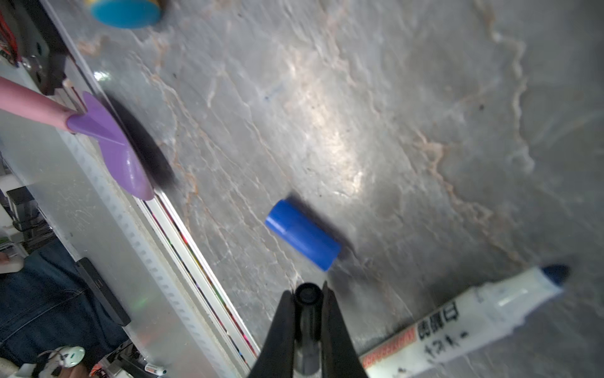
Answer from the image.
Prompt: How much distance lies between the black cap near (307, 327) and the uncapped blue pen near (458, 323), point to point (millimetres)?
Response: About 53 mm, straight-line.

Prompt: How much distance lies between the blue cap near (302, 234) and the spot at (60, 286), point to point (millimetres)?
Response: About 858 mm, straight-line.

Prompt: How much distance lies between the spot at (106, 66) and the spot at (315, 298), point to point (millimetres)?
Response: About 183 mm, straight-line.

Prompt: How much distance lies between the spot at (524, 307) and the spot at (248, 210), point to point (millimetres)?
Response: About 114 mm, straight-line.

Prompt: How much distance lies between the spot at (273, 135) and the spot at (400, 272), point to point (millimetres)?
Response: About 76 mm, straight-line.

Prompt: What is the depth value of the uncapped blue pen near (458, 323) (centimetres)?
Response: I'd say 7 cm.

